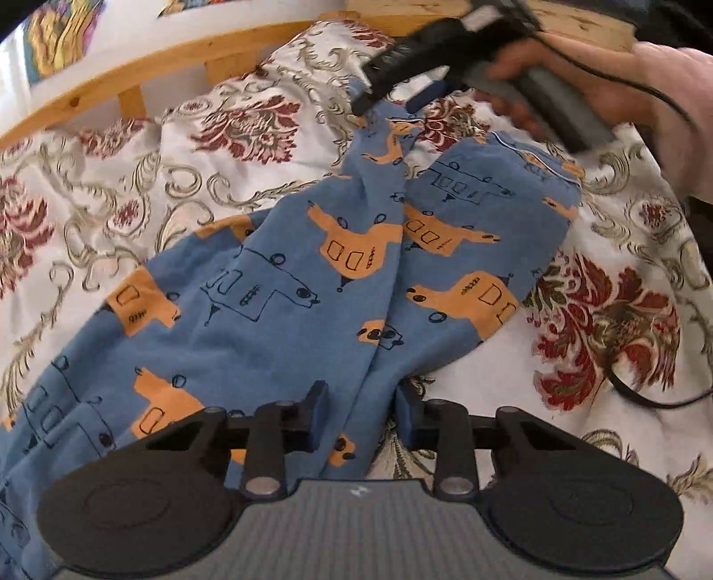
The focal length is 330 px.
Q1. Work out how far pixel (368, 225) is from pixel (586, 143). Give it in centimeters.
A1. Around 17.0 centimeters, point to point.

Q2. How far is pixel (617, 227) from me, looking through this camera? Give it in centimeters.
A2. About 24.8 centimeters.

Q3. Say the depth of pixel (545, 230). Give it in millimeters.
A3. About 225 millimeters.

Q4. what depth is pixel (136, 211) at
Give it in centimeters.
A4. Somewhere near 26.9 centimeters.

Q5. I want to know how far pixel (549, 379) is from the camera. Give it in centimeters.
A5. 16.6 centimeters from the camera.

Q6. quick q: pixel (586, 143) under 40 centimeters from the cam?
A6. yes

